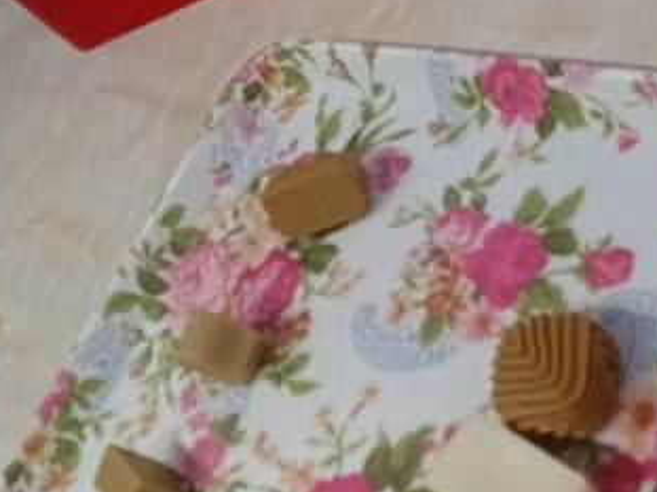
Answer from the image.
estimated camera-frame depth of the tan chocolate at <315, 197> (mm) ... 318
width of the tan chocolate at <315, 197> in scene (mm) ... 23
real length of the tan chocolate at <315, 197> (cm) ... 3.3
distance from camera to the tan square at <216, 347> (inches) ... 11.8
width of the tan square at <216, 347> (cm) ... 2.3
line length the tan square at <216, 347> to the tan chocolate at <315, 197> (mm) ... 53
